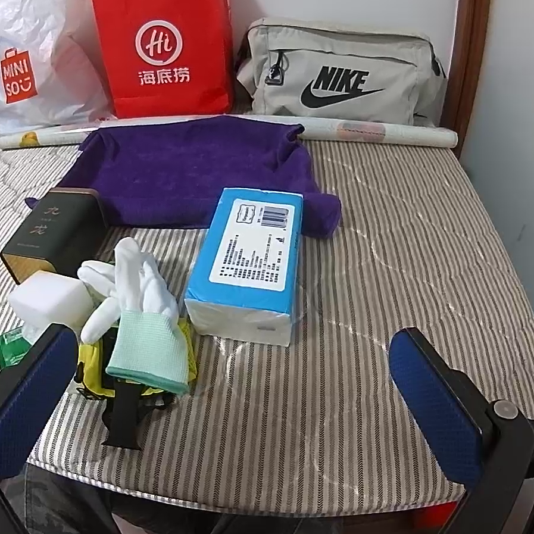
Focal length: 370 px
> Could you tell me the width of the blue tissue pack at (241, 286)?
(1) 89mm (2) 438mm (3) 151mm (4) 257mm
(1) 89mm
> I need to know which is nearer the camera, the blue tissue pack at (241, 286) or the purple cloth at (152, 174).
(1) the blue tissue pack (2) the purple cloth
(1) the blue tissue pack
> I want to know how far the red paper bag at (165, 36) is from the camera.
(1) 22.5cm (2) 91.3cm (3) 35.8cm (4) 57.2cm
(4) 57.2cm
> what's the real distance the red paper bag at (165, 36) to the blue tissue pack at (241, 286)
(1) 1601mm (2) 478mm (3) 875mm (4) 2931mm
(2) 478mm
